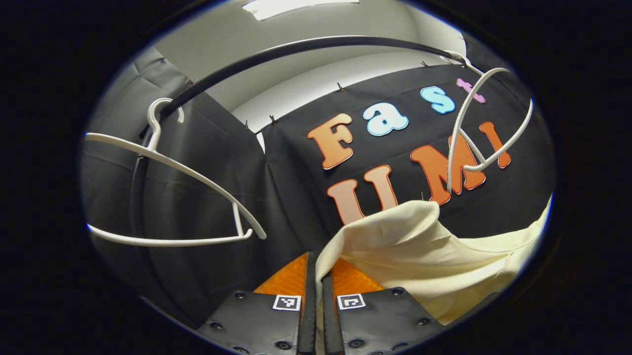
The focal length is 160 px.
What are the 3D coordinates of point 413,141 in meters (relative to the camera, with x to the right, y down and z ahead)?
(0.526, -0.238, 0.715)

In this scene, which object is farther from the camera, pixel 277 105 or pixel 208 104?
pixel 277 105

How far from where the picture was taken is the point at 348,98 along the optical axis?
36.00 inches

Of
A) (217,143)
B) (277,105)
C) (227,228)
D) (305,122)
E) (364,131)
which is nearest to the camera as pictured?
(227,228)

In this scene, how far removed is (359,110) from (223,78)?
918 millimetres

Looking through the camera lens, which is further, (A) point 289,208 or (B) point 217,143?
(A) point 289,208

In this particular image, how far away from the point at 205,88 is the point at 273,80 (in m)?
1.92

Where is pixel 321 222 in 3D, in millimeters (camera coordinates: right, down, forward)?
(35, 283, 892)

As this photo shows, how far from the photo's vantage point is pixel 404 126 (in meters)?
0.75

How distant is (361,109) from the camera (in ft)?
2.84

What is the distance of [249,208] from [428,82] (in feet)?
4.68

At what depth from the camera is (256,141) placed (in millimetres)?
1045

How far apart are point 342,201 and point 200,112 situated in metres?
0.89

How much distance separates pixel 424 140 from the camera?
0.68 m

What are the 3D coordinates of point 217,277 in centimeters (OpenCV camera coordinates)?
(-31.8, 35.8, 33.7)

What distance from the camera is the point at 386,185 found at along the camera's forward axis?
2.426 ft

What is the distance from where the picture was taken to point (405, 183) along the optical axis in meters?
0.70

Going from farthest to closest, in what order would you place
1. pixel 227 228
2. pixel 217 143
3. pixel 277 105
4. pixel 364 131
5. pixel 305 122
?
pixel 277 105
pixel 305 122
pixel 364 131
pixel 217 143
pixel 227 228

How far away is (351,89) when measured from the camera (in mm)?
915

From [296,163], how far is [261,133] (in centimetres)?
43.8

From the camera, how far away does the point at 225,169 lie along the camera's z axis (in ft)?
2.04

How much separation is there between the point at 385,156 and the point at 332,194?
37.4 centimetres

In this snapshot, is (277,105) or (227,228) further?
(277,105)
